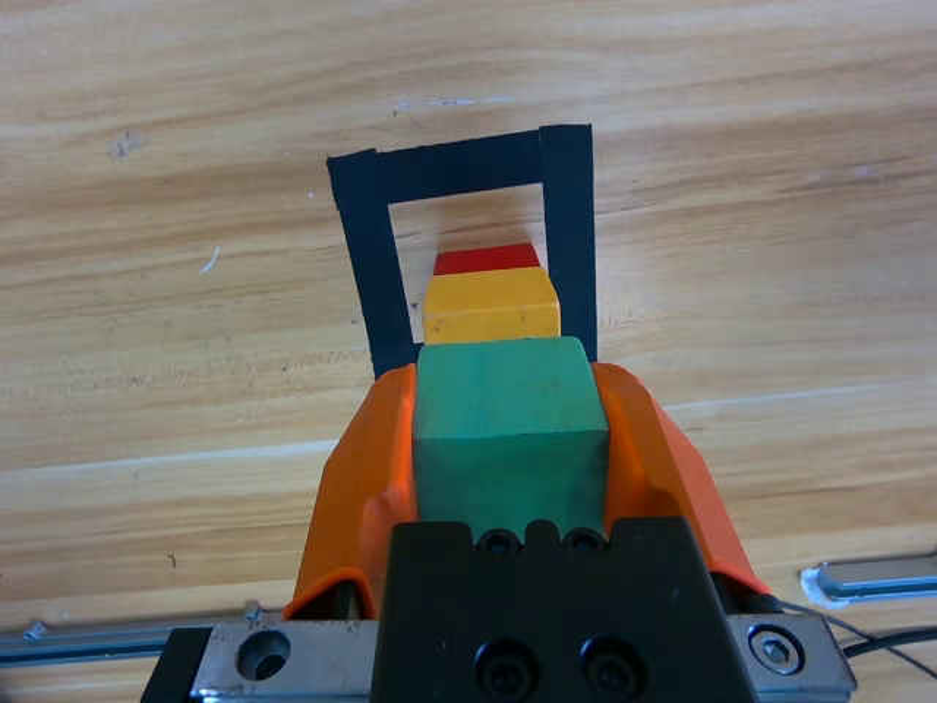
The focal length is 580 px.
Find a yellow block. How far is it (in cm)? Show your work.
Pixel: (508, 303)
Edge pixels: (423, 310), (556, 300)
Span in pixels = sqrt((556 - 423)**2 + (310 - 300)**2) = 133 px
Physical span ~ 3.9 cm
Depth = focal length * physical span / span in pixels = 580 * 3.9 / 133 = 17.0 cm
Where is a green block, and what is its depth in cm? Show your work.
Pixel: (508, 418)
Edge pixels: (413, 438), (606, 438)
Span in pixels = 606 - 413 = 193 px
Physical span ~ 3.9 cm
Depth = focal length * physical span / span in pixels = 580 * 3.9 / 193 = 11.7 cm
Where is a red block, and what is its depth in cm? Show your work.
Pixel: (516, 255)
Edge pixels: (436, 263), (536, 254)
Span in pixels = sqrt((536 - 436)**2 + (263 - 254)**2) = 100 px
Physical span ~ 4.0 cm
Depth = focal length * physical span / span in pixels = 580 * 4.0 / 100 = 23.2 cm
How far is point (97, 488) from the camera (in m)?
0.30
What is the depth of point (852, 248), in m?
0.24
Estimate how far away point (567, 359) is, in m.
0.13
